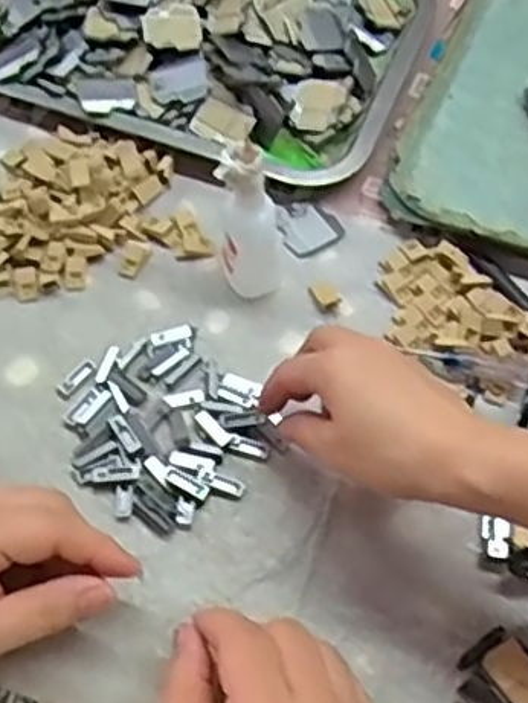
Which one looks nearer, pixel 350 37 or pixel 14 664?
pixel 14 664

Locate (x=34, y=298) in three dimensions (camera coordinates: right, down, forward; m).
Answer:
(-0.137, -0.032, 0.537)

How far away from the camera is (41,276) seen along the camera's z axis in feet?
1.771

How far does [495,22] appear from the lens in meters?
0.648

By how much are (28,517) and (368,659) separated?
16.9 cm

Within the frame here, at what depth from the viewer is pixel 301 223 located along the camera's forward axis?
559 mm

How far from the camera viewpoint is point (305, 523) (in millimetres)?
455

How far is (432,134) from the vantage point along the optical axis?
59.8 cm

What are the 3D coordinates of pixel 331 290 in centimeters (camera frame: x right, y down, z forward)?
(4.0, -3.6, 52.9)

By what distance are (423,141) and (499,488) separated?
0.310 m

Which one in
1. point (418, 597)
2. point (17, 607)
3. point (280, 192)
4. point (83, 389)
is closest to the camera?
point (17, 607)

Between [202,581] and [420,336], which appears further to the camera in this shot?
[420,336]

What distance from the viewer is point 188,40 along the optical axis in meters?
0.600

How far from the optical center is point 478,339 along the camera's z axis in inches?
19.88

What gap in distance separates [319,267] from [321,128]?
100mm

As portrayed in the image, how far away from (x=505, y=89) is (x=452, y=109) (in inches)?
1.91

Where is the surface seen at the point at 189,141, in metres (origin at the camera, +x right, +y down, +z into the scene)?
(-0.048, -0.137, 0.584)

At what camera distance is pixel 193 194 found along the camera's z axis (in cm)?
57.8

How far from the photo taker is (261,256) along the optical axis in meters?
0.515

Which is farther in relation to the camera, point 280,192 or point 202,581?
point 280,192

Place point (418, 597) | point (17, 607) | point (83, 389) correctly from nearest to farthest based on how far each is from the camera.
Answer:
point (17, 607) < point (418, 597) < point (83, 389)

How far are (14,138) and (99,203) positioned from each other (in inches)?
3.80

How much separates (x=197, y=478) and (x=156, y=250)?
0.156 meters
